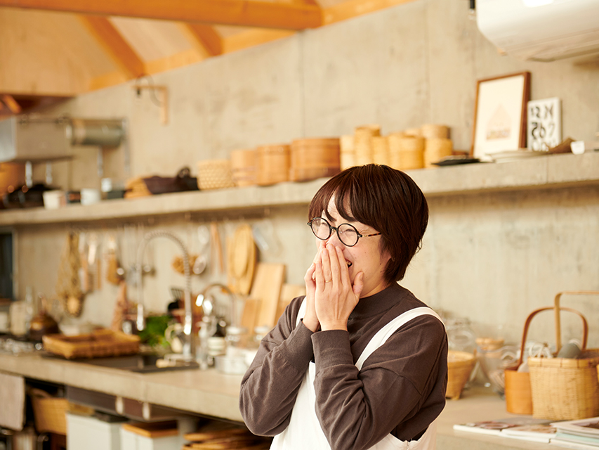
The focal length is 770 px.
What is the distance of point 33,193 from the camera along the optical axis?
6030 mm

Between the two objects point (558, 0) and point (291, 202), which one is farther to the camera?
point (291, 202)

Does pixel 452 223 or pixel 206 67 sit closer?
pixel 452 223

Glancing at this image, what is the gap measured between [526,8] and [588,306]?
4.00 ft

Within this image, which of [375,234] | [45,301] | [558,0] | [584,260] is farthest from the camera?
[45,301]

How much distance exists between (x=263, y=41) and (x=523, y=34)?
228 centimetres

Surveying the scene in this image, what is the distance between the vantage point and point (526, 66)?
3233 mm

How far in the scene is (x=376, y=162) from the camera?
3406mm

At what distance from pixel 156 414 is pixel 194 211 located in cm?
180

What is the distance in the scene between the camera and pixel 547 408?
102 inches

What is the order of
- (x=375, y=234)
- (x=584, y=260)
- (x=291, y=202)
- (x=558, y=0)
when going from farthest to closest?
(x=291, y=202) > (x=584, y=260) > (x=558, y=0) > (x=375, y=234)

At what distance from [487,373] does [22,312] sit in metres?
4.23

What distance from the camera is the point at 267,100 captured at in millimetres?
4574

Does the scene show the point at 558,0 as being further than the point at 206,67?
No

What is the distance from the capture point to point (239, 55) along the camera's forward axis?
4.78 metres

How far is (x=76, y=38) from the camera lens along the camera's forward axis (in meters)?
6.03

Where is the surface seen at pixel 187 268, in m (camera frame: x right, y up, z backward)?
(-0.66, -0.26, -4.55)

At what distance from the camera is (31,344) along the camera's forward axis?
5.03 meters

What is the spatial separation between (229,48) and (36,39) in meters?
1.85

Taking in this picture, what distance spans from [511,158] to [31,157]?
157 inches

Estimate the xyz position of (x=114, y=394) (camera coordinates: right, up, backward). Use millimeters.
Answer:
(-921, -845, -3832)

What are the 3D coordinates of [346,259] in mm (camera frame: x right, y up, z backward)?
(95, -69, -1551)

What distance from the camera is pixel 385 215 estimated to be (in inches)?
60.1
